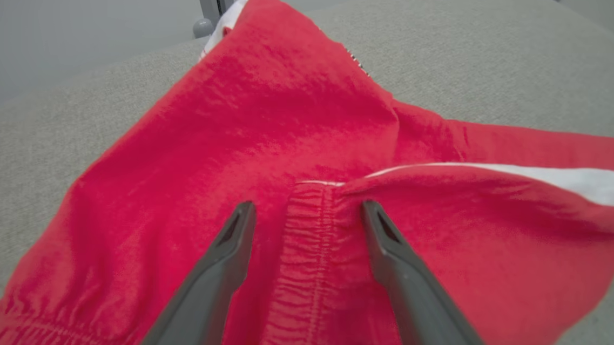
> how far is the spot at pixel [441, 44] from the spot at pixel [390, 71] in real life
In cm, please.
9.6 centimeters
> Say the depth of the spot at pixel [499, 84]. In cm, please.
25.1 centimeters
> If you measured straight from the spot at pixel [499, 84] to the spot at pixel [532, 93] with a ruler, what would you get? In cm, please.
3.9 centimeters
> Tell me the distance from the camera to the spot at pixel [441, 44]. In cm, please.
28.0 centimeters
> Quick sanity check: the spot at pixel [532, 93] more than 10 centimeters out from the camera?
Yes
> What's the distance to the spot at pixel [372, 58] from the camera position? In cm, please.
24.4 centimeters
